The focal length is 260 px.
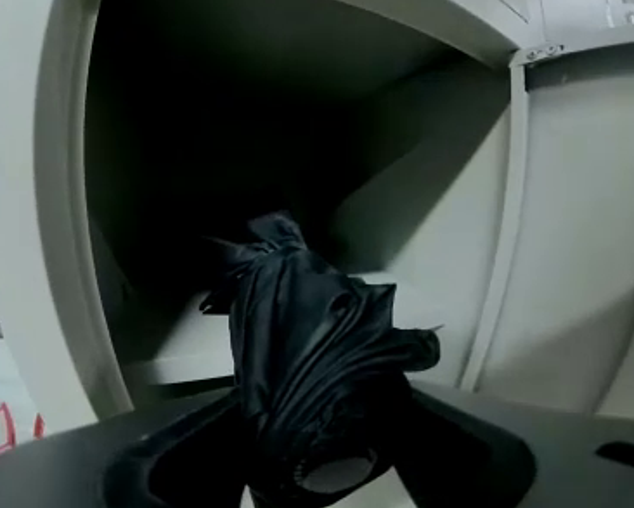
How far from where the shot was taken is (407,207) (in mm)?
280

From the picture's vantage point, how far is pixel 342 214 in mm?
429

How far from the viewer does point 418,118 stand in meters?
0.246

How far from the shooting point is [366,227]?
36.6 cm

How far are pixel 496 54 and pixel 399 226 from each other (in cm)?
19.9

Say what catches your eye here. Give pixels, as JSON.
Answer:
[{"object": "folded black umbrella", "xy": [312, 359]}]

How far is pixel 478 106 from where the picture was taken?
0.574 feet

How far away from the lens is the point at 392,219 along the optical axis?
1.011 feet

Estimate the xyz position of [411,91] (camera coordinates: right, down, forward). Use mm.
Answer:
(103, -177, 248)

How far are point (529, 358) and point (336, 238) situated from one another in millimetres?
341

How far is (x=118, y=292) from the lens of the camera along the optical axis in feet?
0.683

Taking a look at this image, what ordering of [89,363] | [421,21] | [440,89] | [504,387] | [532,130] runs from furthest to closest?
1. [440,89]
2. [504,387]
3. [532,130]
4. [421,21]
5. [89,363]

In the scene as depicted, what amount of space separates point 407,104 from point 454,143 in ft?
0.277

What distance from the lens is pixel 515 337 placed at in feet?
0.521

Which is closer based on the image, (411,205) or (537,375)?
(537,375)

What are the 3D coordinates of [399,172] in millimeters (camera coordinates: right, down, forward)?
(95, -94, 287)

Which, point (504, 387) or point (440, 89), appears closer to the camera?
point (504, 387)

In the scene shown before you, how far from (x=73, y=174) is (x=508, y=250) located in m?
0.240
